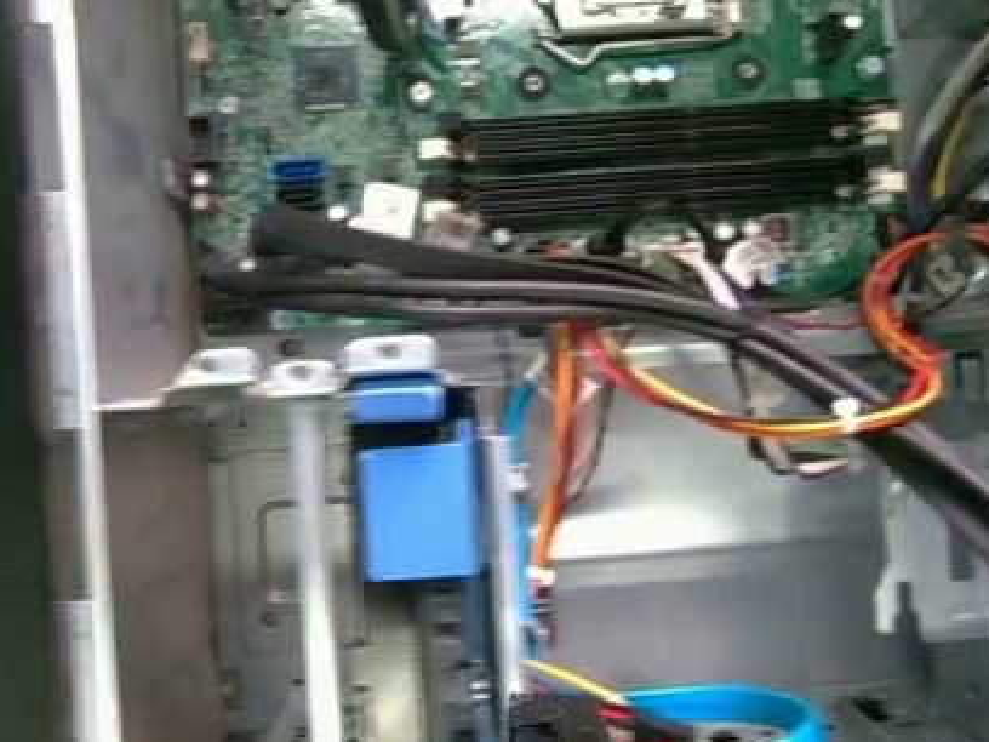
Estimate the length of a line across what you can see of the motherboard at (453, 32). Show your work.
Actual size ≈ 24.5 cm
Opposite edges: (185, 32), (883, 32)
Size in the image = 883 - 185 = 698 px
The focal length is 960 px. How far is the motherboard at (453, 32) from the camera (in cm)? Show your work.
Depth = focal length · actual size / size in the image = 960 · 24.5 / 698 = 33.7 cm
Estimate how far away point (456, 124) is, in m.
0.318
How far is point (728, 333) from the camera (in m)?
0.274
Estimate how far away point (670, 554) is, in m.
0.349
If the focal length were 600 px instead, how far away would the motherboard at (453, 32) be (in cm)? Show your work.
Depth = focal length · actual size / size in the image = 600 · 24.5 / 698 = 21.1 cm
